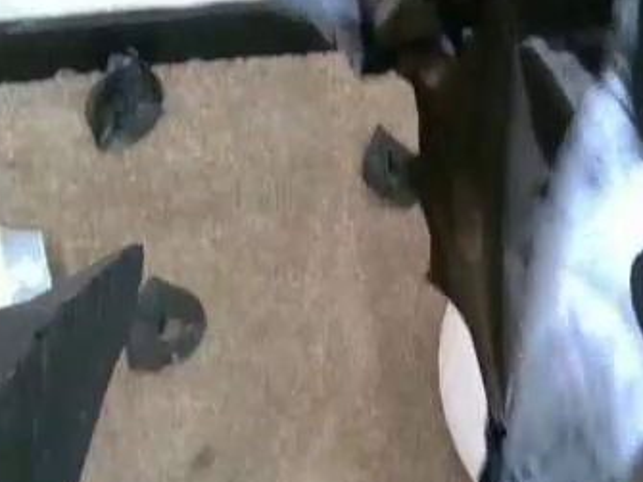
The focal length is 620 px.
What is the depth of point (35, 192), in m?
0.537
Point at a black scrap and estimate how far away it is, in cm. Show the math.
Position in the image: (127, 96)
Endpoints: (86, 114), (160, 86)
Apparent size = sqrt((160 - 86)^2 + (114 - 86)^2) = 79 px
True size ≈ 6.9 cm
Distance = focal length * true size / apparent size = 620 * 6.9 / 79 = 54.2 cm
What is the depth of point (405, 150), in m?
0.582
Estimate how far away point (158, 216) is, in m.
0.543
